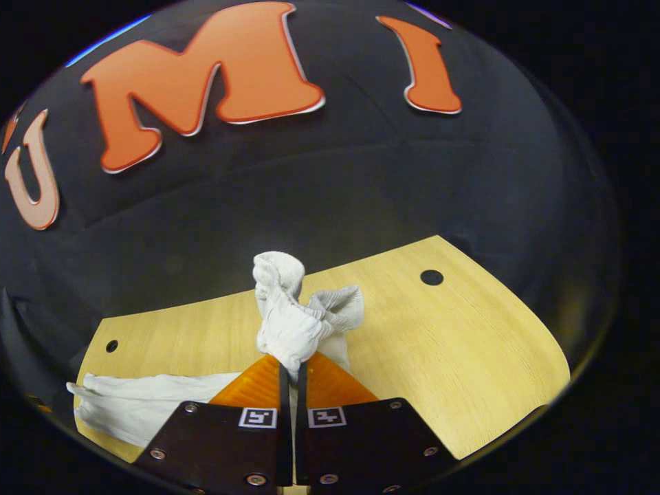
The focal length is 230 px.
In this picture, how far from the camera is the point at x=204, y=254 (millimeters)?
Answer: Estimated at 356 mm.
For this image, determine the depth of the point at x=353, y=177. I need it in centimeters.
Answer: Approximately 33.5 cm.
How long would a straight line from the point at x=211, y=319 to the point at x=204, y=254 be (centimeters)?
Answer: Around 14.7 cm.
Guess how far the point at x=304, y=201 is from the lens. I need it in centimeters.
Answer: Roughly 34.2 cm from the viewpoint.
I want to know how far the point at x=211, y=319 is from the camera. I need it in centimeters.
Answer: 36.3 cm or so.
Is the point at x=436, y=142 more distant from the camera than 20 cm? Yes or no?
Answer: Yes
